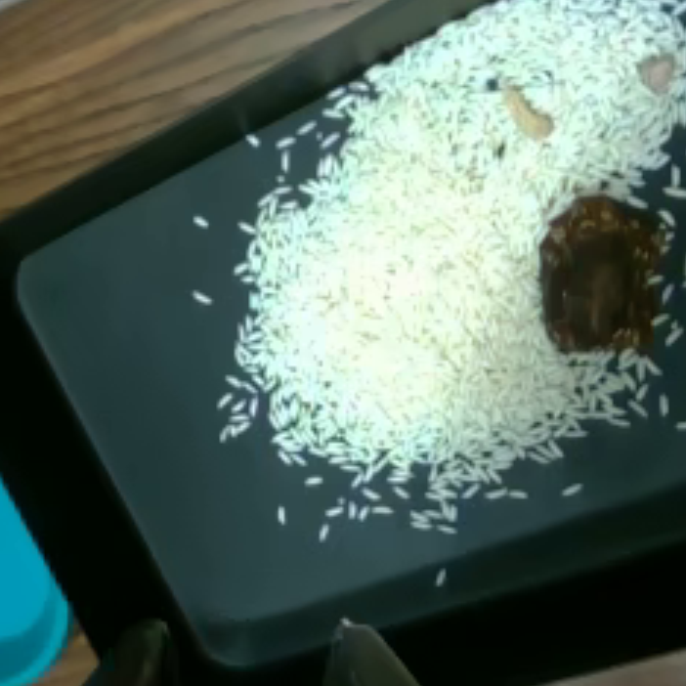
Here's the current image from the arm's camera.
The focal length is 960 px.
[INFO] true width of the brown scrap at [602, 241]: 3 centimetres
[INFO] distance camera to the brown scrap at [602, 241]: 25 centimetres
